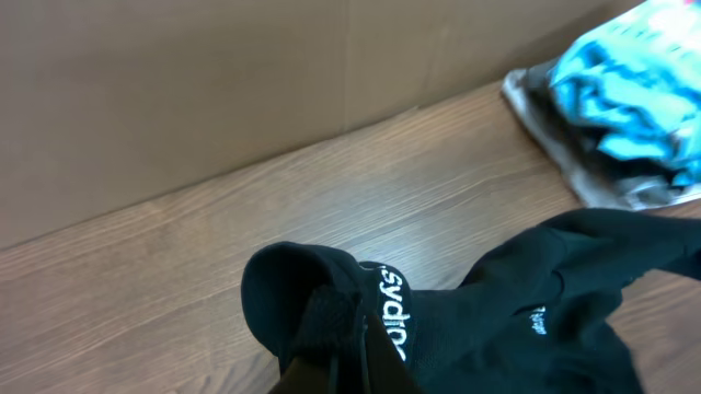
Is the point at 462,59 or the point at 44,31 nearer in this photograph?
the point at 44,31

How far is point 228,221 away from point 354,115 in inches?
9.49

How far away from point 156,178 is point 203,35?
235 millimetres

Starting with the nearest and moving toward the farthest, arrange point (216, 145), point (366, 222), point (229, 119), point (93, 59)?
point (93, 59) → point (229, 119) → point (216, 145) → point (366, 222)

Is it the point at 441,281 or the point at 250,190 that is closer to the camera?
the point at 441,281

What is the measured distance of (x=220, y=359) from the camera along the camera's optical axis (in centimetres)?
43.2

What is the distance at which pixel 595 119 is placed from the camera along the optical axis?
0.436m

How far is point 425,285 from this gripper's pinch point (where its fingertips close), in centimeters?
40.0

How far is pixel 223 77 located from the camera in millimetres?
373

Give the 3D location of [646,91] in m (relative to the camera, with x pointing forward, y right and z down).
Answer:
(0.415, 0.347, -0.126)

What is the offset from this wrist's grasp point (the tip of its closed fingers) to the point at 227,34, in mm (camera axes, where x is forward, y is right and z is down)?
(236, -116, -187)

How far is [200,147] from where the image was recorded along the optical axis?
1.495 feet

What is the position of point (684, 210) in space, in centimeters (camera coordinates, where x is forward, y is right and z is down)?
(52.5, 49.5, 1.8)

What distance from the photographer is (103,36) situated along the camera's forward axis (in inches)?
11.21

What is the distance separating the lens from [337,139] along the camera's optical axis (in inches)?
22.08

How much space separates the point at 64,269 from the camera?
47.0cm

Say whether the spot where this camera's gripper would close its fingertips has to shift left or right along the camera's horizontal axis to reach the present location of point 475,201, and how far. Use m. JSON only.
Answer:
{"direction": "right", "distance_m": 0.184}

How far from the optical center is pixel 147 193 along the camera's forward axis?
49.4 cm

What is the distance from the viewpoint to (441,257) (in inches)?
19.27

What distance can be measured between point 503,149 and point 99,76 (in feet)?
1.728

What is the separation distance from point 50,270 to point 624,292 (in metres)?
0.770

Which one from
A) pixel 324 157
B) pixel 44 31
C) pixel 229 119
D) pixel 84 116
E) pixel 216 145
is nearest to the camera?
pixel 44 31

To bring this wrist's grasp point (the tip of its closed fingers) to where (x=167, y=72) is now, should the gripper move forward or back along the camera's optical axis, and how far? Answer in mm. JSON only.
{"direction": "forward", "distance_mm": 244}

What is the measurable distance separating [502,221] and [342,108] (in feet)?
0.926

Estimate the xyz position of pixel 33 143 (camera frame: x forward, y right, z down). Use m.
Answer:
(0.346, -0.314, -0.054)

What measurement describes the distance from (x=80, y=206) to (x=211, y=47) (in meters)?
0.298

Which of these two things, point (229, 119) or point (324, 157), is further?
point (324, 157)
